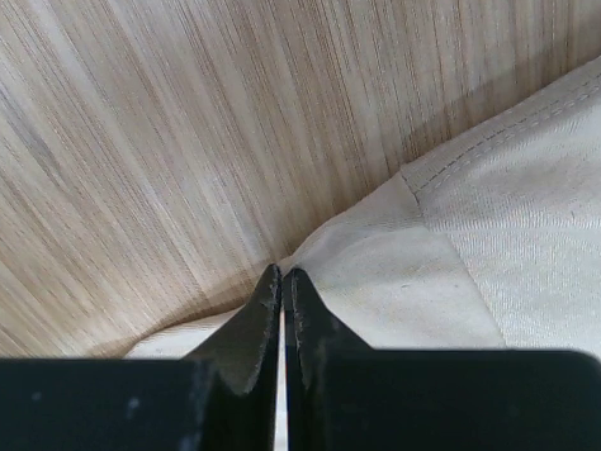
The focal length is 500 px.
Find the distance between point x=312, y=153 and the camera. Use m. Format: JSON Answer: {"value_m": 0.132}
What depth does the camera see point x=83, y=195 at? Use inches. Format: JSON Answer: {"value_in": 5.5}
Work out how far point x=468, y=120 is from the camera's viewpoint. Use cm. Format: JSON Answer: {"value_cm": 12.5}
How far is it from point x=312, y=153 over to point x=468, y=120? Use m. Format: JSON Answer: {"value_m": 0.040}
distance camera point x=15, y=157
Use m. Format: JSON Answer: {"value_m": 0.133}
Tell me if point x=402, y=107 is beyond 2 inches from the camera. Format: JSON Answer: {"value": true}
